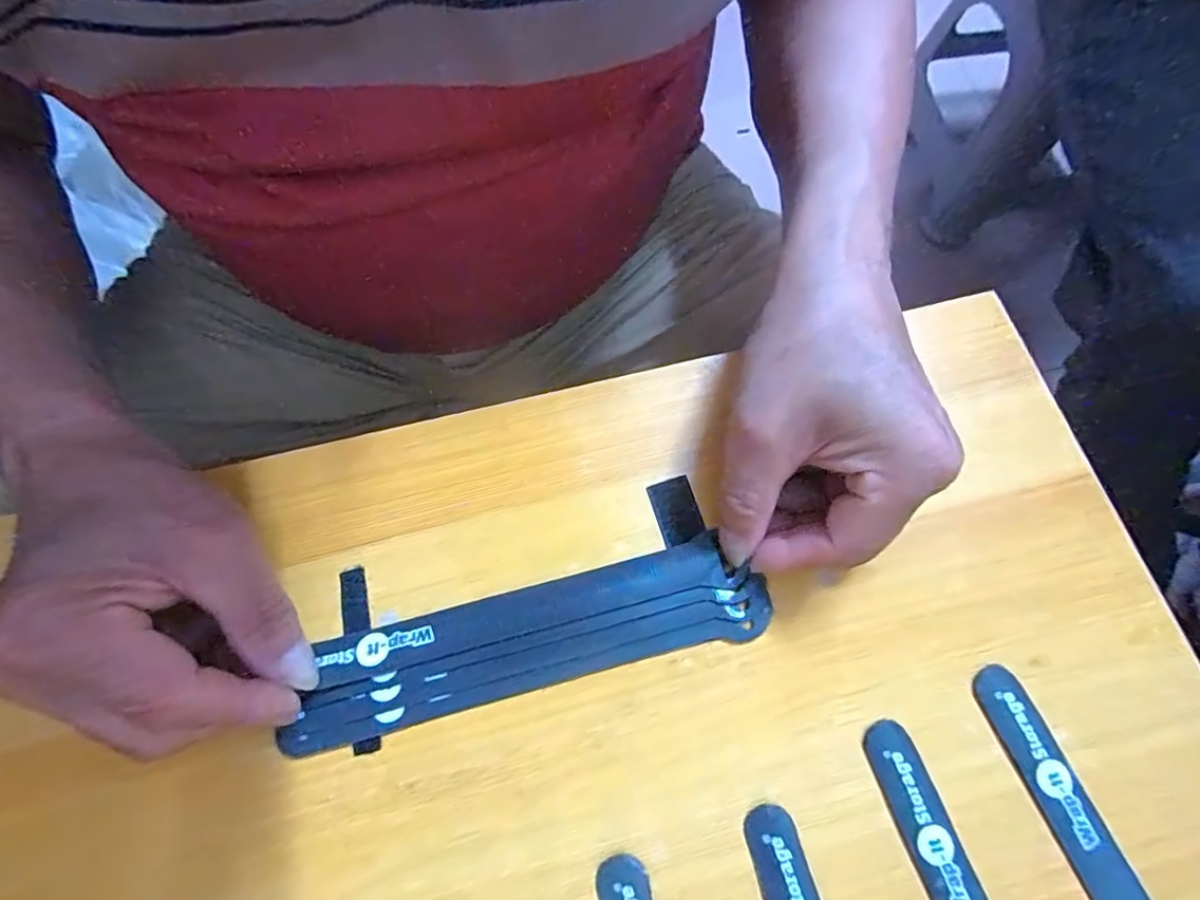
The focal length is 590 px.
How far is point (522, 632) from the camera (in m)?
0.235
